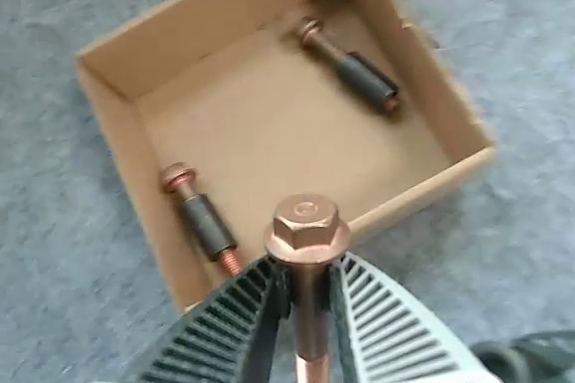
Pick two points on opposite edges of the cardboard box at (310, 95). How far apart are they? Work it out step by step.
Physical size ≈ 15.9 cm
Endpoints: (123, 180), (425, 43)
Apparent size = √((425 - 123)² + (180 - 43)²) = 332 px
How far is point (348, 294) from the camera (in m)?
0.10
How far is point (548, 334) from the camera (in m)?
0.22
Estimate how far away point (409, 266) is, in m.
0.24
